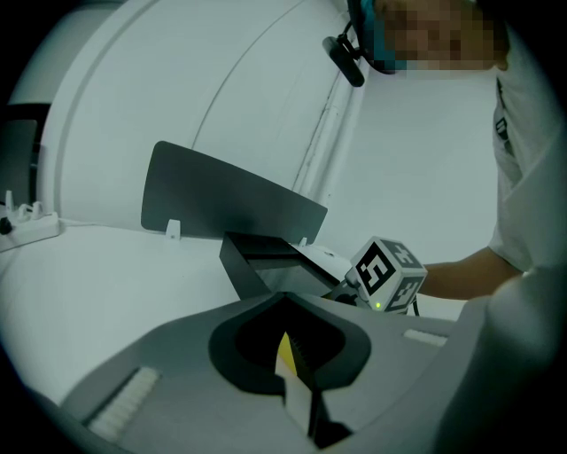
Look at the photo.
**Out of the grey panel at (226, 199) and the point at (190, 288), which is closer in?**
The point at (190, 288)

**If I drew a straight line from the point at (292, 278) to the grey panel at (226, 199), how long would it be? Report lengths in m.**
0.305 m

**From the camera's point of view, is the point at (292, 278) or the point at (235, 145) farther away?**
The point at (235, 145)

**Verify: the point at (255, 113) has smaller depth from the camera than the point at (201, 140).**
No

**Tell me the distance from the viewpoint to the point at (236, 158). Report lengths in m.**
0.475 m

**distance the point at (201, 140) and the point at (255, 113)
Report lengths in m.**
0.242 m

**distance camera the point at (299, 109)
Report lengths in m.**
0.546 m

